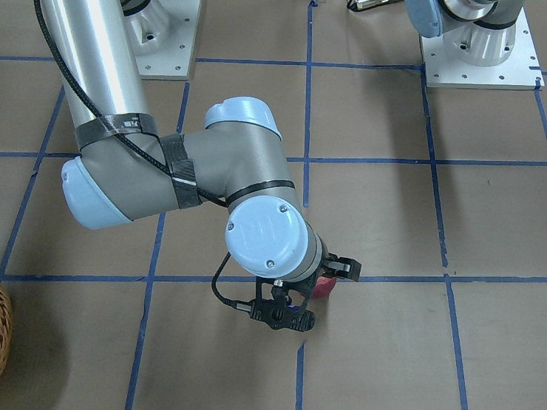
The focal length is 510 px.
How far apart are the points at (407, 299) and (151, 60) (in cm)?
70.7
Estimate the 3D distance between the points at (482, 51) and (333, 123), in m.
0.352
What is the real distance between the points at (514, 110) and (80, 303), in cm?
87.4
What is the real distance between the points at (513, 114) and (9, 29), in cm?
107.6
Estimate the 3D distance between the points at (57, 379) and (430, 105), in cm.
80.8
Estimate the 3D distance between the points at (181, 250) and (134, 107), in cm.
39.0
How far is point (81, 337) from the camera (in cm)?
79.1
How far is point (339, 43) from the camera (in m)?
1.131
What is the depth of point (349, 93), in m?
1.056
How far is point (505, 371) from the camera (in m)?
0.796
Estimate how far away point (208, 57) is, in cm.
109.0
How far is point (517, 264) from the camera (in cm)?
88.7
